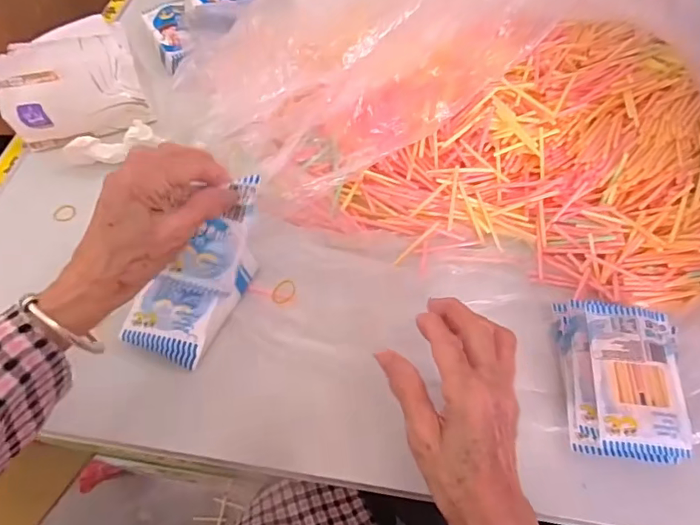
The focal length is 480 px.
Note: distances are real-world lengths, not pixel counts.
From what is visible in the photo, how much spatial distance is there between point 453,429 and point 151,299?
0.862 feet

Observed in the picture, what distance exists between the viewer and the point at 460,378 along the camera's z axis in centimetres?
28.3

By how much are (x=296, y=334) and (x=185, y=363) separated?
0.293 ft

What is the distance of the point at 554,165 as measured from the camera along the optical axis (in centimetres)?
43.7

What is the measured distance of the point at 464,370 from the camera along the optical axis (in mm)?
286

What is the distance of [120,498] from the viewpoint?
3.031 feet

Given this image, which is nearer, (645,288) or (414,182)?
(645,288)

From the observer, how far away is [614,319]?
358mm

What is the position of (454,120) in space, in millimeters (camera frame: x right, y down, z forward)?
(101, -137, 464)

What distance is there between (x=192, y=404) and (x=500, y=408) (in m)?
0.255

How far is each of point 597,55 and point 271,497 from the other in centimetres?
55.1

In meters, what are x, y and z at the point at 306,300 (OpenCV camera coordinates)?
(-0.036, 0.033, 0.411)

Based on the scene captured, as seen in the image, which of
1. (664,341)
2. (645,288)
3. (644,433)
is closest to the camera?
(644,433)

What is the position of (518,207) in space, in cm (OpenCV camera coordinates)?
(15.5, -5.1, 44.0)

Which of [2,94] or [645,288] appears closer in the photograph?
[645,288]

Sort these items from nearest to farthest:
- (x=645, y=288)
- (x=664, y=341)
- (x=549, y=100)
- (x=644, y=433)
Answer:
(x=644, y=433)
(x=664, y=341)
(x=645, y=288)
(x=549, y=100)

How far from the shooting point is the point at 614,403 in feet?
1.082

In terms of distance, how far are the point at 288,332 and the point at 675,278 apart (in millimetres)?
325

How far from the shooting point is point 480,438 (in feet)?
0.868

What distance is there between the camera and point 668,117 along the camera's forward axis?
43.4 cm

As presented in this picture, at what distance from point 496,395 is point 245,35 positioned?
0.336 metres

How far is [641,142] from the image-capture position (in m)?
0.428

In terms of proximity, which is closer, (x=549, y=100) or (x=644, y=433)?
(x=644, y=433)
